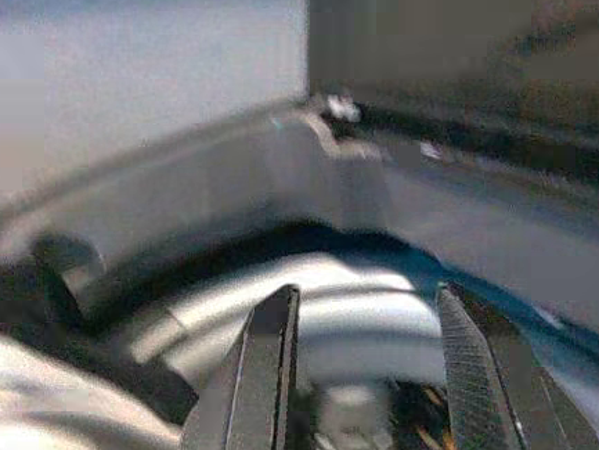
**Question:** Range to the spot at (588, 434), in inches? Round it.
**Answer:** The spot at (588, 434) sits about 3in away.

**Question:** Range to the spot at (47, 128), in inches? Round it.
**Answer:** The spot at (47, 128) sits about 20in away.

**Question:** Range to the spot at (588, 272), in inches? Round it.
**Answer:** The spot at (588, 272) sits about 11in away.

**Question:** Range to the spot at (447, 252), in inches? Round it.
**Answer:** The spot at (447, 252) sits about 15in away.

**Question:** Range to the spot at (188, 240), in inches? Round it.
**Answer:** The spot at (188, 240) sits about 17in away.

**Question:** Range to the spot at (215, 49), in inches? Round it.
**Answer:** The spot at (215, 49) sits about 23in away.

